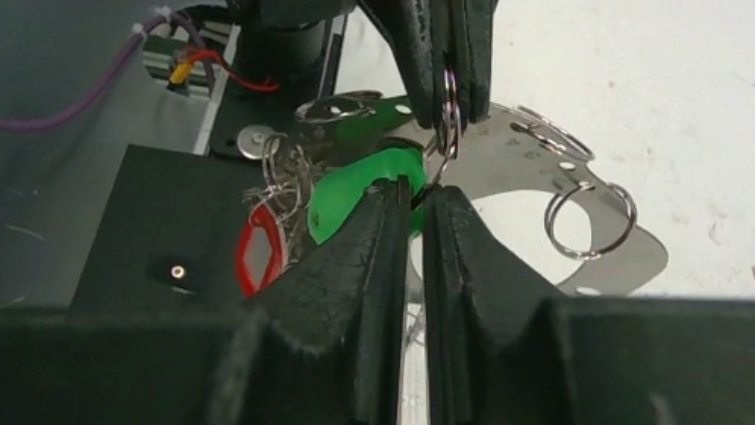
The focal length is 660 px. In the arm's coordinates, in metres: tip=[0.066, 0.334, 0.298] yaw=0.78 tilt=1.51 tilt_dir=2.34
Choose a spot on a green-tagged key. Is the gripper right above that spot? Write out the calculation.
Green-tagged key: pixel (394, 163)
Going straight down, the gripper lands at: (415, 198)
Gap right in the image ~ -0.006 m
Gap up in the image ~ 0.004 m
Image right, in the arm's axes = (cos(yaw), sin(yaw)) = (cos(0.78), sin(0.78)) = (0.711, 0.703)
Image up, in the arm's axes = (-sin(yaw), cos(yaw)) = (-0.703, 0.711)
Move = gap right * image right + gap up * image up = -0.006 * (0.711, 0.703) + 0.004 * (-0.703, 0.711) = (-0.007, -0.001) m
Target = tip + move = (0.066, 0.334) + (-0.007, -0.001) = (0.059, 0.333) m
Length of the move = sqrt((-0.007)**2 + (-0.001)**2) = 0.007 m
Lined up (within 0.02 m)? 0.007 < 0.02, so yes
